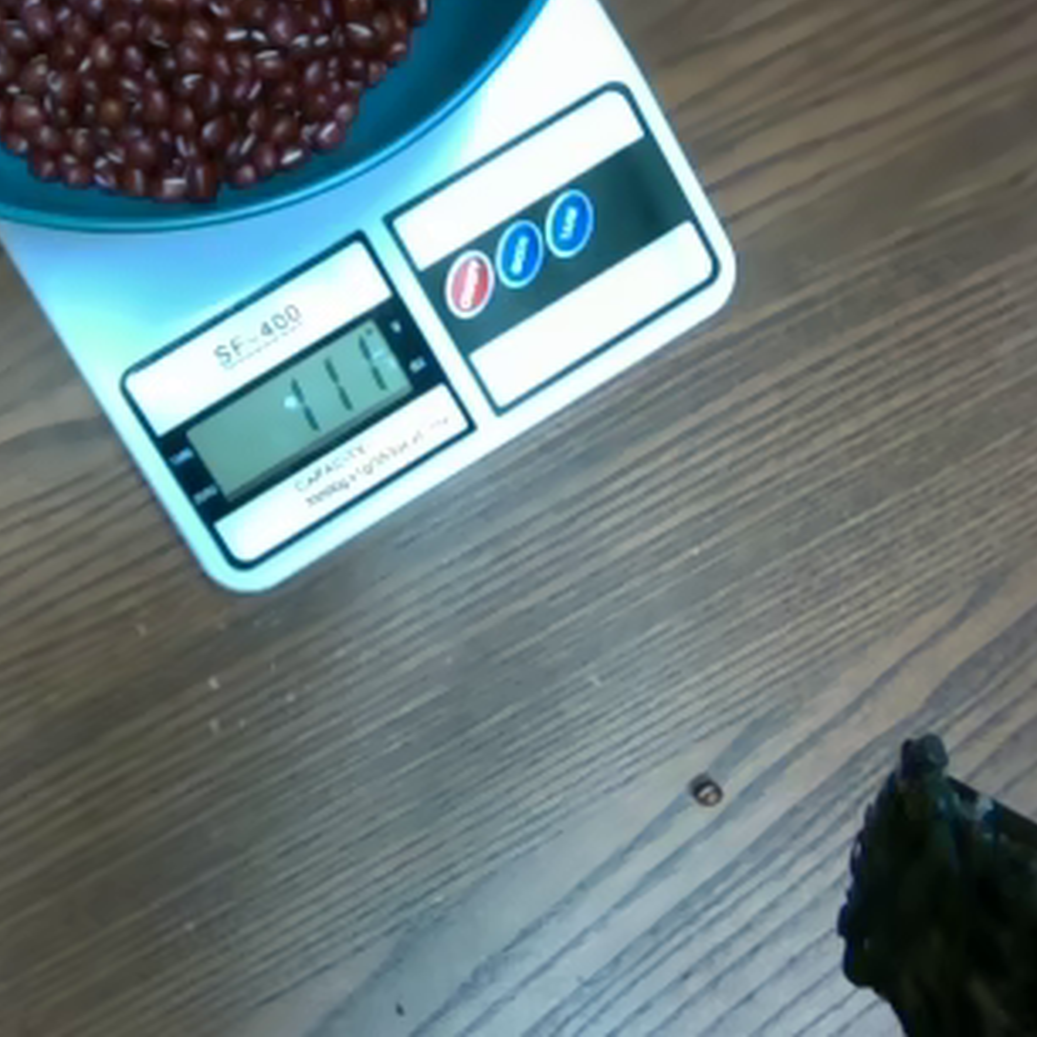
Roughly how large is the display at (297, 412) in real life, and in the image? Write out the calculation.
True size ~ 5.2 cm
Edges: (208, 466), (394, 355)
Size in pixels = sqrt((394 - 208)**2 + (466 - 355)**2) = 217 px
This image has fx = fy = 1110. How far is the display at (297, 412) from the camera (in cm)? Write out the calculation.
Depth = focal length * true size / size in pixels = 1110 * 5.2 / 217 = 26.6 cm
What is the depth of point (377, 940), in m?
0.28
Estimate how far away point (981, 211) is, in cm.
29.5
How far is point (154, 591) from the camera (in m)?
0.28
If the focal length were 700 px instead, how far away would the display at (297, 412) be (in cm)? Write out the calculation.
Depth = focal length * true size / size in pixels = 700 * 5.2 / 217 = 16.8 cm
